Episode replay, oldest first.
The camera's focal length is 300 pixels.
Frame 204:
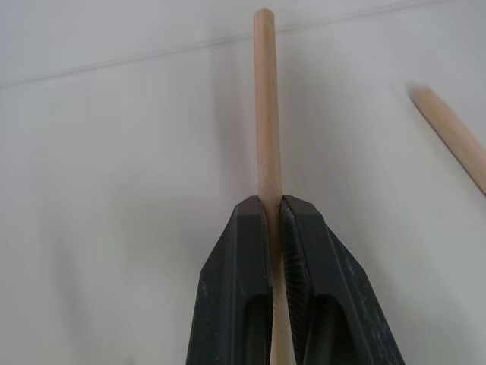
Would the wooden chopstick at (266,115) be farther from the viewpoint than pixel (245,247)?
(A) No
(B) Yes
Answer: B
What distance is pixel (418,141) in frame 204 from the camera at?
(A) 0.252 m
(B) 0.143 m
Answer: B
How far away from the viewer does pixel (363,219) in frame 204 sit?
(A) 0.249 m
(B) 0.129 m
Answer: B
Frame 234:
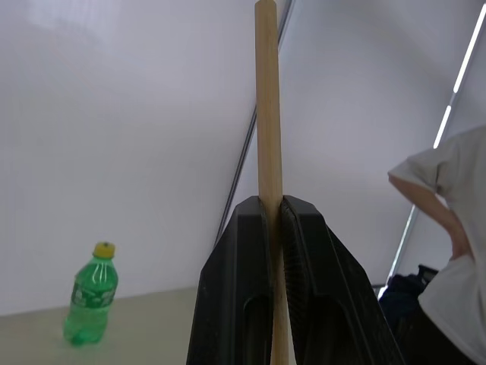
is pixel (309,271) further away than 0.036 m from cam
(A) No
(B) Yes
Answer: B
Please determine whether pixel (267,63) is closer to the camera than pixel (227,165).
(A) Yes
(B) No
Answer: A
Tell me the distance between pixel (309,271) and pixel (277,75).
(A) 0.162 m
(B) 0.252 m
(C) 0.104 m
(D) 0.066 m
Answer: D
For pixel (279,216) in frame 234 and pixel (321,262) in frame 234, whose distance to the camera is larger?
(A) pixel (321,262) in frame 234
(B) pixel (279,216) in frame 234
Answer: B
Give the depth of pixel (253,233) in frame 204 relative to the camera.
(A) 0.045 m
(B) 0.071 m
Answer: B
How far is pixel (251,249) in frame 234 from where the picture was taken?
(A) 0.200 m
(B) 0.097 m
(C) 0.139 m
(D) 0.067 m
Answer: D
